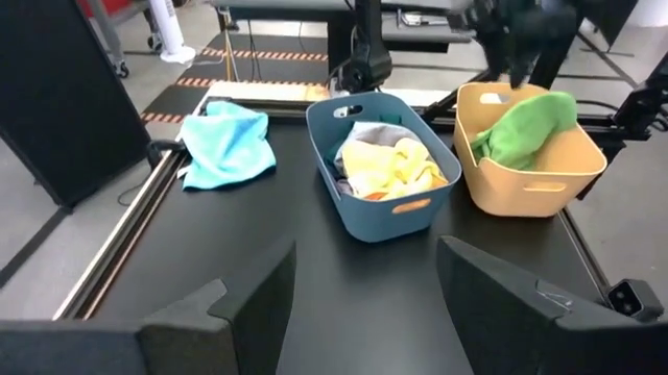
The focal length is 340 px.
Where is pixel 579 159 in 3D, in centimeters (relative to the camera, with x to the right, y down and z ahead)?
(39.9, -5.1, 55.0)

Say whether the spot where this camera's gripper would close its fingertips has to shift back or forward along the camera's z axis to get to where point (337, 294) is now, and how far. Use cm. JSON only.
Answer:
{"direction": "forward", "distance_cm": 37.2}

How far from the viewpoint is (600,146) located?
76.0cm

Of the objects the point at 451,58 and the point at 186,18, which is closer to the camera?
the point at 451,58

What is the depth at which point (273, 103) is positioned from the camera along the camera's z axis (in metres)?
0.826

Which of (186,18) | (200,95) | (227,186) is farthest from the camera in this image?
(186,18)

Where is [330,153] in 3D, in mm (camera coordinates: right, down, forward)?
(-12, -68, 623)

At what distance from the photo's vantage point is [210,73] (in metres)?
2.821

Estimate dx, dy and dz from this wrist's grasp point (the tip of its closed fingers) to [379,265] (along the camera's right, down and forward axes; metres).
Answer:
(0.055, 0.095, 0.407)

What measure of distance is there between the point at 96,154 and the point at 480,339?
6.851 ft

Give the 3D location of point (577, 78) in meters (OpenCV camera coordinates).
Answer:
(2.132, -0.995, 2.962)

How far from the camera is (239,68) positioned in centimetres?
283.2

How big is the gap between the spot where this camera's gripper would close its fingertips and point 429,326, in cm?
39.4

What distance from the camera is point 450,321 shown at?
45.5 centimetres

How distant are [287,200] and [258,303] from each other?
545mm

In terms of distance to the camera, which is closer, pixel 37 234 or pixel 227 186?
pixel 227 186

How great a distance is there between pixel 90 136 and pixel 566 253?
1993 millimetres

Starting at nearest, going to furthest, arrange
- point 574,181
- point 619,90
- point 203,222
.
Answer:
point 574,181 → point 203,222 → point 619,90

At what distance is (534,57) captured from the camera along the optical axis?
44.7cm

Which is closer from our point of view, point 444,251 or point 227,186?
point 444,251

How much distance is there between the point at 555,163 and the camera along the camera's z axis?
0.615 m

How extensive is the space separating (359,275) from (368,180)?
0.142 m

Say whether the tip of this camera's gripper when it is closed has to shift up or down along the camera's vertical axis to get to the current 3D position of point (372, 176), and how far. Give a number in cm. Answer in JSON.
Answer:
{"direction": "up", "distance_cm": 4.0}

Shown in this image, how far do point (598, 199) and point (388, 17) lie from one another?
5.115 ft

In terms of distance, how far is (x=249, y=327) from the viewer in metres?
0.067

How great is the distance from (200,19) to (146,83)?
57.21 inches

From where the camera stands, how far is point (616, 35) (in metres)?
3.464
